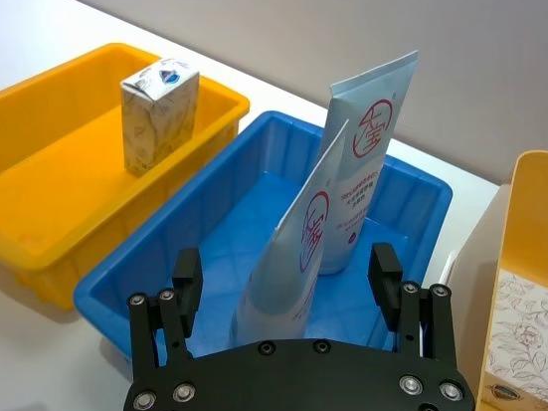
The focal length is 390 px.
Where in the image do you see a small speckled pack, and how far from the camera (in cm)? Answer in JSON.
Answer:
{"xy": [157, 114], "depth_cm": 30.5}

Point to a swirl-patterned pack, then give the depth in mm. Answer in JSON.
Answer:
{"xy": [524, 340], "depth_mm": 272}

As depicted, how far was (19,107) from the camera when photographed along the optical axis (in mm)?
352

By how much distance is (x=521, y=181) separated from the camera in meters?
0.306

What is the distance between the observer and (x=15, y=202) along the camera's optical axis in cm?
33.5

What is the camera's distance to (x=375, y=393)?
0.342 feet

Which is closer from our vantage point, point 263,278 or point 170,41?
point 263,278

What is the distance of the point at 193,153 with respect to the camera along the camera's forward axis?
0.319m

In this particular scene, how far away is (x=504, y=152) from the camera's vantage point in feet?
1.398

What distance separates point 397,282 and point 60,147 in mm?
356

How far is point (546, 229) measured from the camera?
32.4 cm

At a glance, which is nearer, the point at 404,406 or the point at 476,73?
the point at 404,406

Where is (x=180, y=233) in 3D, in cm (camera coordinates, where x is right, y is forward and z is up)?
(-7.0, 29.2, -2.1)

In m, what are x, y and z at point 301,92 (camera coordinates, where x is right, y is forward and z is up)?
(0.037, 0.531, 0.153)

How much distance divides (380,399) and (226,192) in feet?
0.827

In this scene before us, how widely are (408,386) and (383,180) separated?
0.852ft

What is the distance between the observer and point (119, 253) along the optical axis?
245 millimetres

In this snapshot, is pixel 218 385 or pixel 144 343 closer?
pixel 218 385

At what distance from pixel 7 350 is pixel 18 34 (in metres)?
0.454
